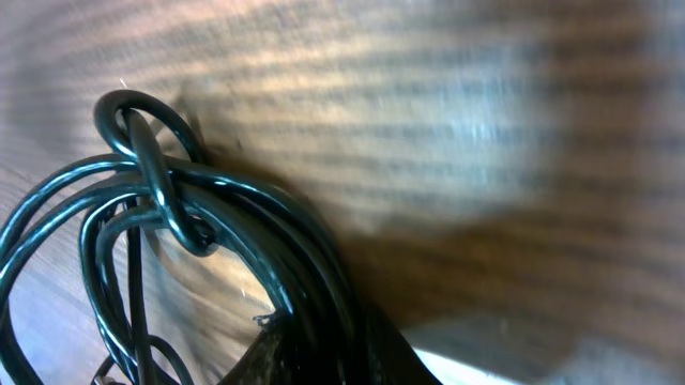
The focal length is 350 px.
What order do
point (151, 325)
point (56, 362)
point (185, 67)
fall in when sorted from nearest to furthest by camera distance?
point (185, 67) < point (151, 325) < point (56, 362)

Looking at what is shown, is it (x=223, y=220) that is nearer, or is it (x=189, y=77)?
(x=223, y=220)

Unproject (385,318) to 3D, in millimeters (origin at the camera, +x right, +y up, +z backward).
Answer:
(11, -29, -80)

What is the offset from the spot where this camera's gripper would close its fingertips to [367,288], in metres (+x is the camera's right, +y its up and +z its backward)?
(0.008, 0.008, 0.000)

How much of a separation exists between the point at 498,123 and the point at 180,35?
9.2 centimetres

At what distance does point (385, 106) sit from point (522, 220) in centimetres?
3.8

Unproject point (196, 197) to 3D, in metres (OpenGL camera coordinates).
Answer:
(-0.036, -0.002, -0.087)

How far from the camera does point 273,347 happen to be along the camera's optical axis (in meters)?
0.065

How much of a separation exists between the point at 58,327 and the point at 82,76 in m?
0.187

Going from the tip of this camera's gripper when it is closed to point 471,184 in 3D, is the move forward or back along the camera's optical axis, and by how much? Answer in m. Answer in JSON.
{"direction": "back", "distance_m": 0.021}

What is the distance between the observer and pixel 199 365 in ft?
0.498

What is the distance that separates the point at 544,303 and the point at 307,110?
70 millimetres

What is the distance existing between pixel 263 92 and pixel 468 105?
0.174ft

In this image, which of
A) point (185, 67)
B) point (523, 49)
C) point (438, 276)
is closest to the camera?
point (523, 49)

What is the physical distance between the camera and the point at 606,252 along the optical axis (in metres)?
0.065

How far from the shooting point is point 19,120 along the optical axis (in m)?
0.171

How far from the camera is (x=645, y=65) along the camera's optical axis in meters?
0.055

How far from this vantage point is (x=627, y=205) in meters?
0.062

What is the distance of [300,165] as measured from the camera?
0.095 metres

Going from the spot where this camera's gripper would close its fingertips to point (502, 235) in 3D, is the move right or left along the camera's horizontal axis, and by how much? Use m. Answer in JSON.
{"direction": "right", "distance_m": 0.035}

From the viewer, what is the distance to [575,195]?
2.57 inches

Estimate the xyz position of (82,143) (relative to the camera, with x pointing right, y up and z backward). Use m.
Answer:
(-0.111, 0.020, -0.148)

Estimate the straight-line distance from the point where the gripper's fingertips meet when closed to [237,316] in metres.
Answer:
0.052

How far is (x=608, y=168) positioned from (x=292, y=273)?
0.222 ft

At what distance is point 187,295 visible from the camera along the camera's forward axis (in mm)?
141

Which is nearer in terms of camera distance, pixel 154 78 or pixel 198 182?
pixel 198 182

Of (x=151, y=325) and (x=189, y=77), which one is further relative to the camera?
(x=151, y=325)
